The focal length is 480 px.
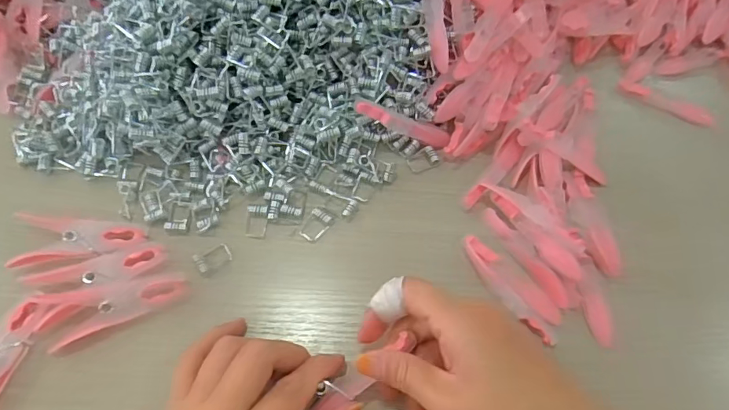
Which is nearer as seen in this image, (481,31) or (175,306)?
(175,306)

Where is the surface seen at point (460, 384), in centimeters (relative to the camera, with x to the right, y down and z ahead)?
(4.6, 8.5, 22.4)

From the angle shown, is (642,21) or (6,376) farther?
(642,21)

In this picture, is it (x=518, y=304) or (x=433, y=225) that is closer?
(x=518, y=304)

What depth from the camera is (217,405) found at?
0.755 ft

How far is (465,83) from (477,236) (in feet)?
0.370

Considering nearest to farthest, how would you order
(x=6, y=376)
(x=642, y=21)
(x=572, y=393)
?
(x=572, y=393) < (x=6, y=376) < (x=642, y=21)

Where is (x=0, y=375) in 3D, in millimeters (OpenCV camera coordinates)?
(-201, 94, 270)

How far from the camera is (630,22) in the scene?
40.5cm

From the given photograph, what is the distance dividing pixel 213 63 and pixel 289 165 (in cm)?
8.4

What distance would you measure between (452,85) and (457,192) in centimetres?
8.0

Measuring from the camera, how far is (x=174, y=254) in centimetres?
30.7

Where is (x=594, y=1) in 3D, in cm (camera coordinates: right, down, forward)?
(19.3, -17.1, 39.6)

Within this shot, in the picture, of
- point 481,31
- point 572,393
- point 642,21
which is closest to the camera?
point 572,393

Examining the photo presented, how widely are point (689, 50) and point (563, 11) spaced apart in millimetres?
120

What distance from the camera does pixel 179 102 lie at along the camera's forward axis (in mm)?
323

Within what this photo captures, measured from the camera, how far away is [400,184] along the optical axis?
0.342 m

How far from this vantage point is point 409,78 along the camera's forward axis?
0.352 m

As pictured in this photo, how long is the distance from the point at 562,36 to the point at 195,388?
36.3cm

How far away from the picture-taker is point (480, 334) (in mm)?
230

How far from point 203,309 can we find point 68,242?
0.310 feet

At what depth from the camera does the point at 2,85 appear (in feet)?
1.194

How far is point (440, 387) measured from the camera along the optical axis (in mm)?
230
